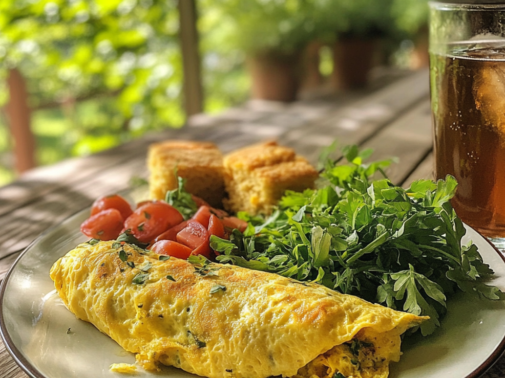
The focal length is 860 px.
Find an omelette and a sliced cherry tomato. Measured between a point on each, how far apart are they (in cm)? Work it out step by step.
Omelette: at (228, 317), depth ≈ 39.0 cm
Sliced cherry tomato: at (152, 220), depth ≈ 49.0 cm
Offset across the image ≈ 6.6 cm
Depth offset = 49.0 − 39.0 = 10.0 cm
Distance = √(offset across the image² + depth offset²) = √(6.6² + 10.0²) = 12.0 cm
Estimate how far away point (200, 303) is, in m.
0.396
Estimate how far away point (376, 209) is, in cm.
43.5
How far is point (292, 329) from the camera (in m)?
0.380
